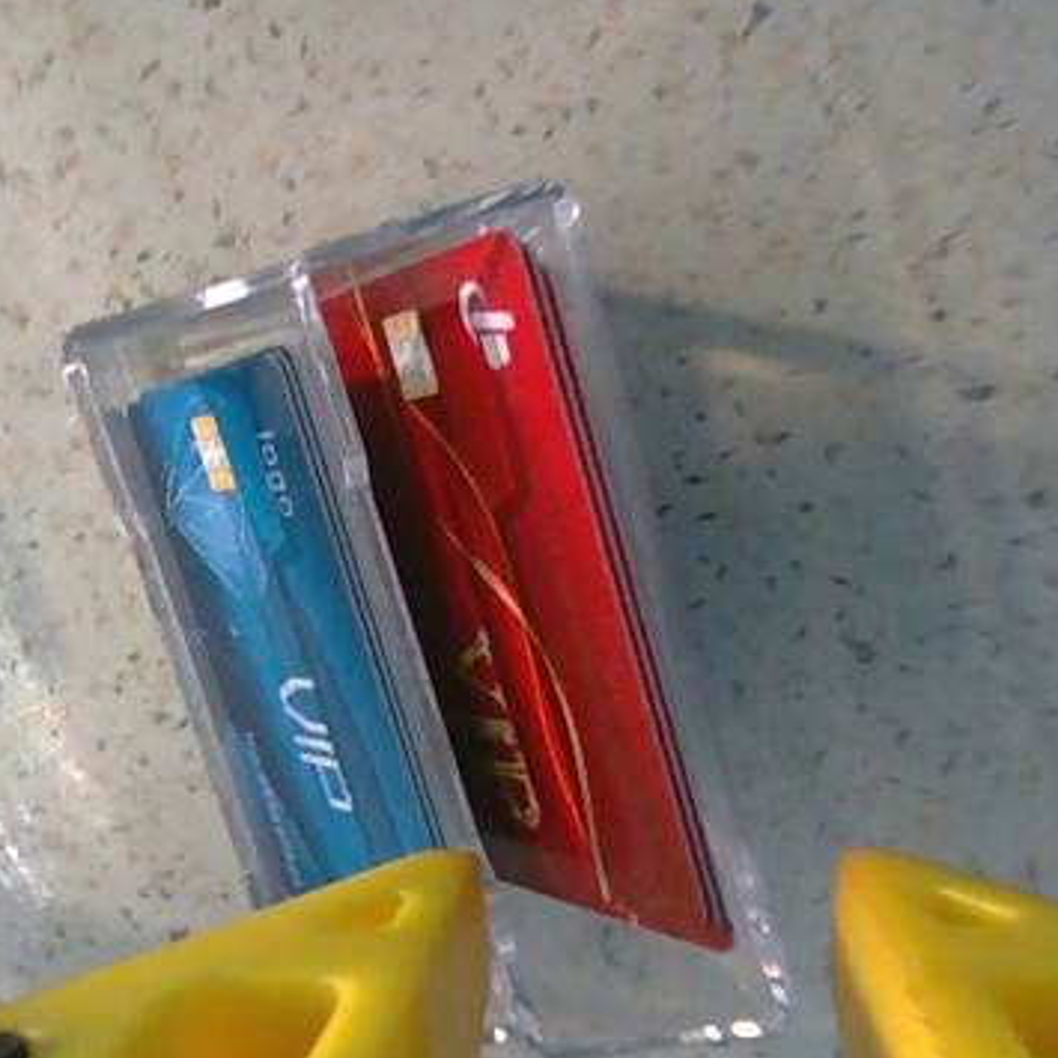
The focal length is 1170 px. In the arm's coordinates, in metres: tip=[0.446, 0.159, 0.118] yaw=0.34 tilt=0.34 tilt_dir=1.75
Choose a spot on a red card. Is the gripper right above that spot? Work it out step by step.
Red card: pixel (534, 615)
Spot straight below the gripper: (636, 729)
Error right in the image ≈ -0.012 m
Error up in the image ≈ 0.012 m
Image right, in the arm's axes = (cos(yaw), sin(yaw)) = (cos(0.34), sin(0.34)) = (0.943, 0.333)
Image up, in the arm's axes = (-sin(yaw), cos(yaw)) = (-0.333, 0.943)
Move = error right * image right + error up * image up = -0.012 * (0.943, 0.333) + 0.012 * (-0.333, 0.943) = (-0.015, 0.007) m
Goal = tip + move = (0.446, 0.159) + (-0.015, 0.007) = (0.431, 0.166) m
Length of the move = sqrt((-0.015)^2 + 0.007^2) = 0.017 m
Lined up (within 0.02 m)? 0.017 < 0.02, so yes
